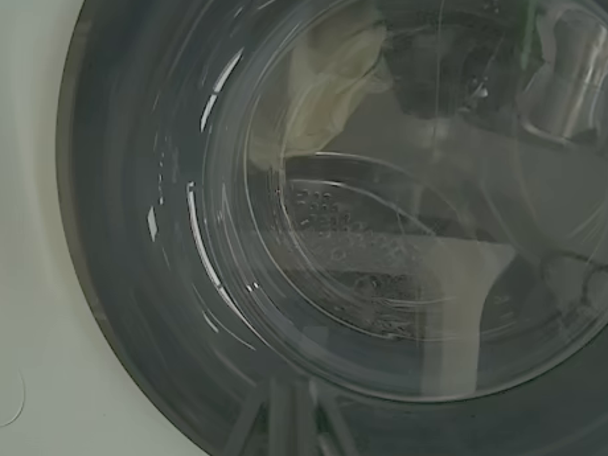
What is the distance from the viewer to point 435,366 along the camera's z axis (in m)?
0.47

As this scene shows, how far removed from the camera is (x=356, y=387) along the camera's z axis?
0.47 m

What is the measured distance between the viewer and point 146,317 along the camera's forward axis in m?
0.46

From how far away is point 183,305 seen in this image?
46.5 centimetres

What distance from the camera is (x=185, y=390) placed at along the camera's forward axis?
0.47m

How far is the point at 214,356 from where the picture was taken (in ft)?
1.54
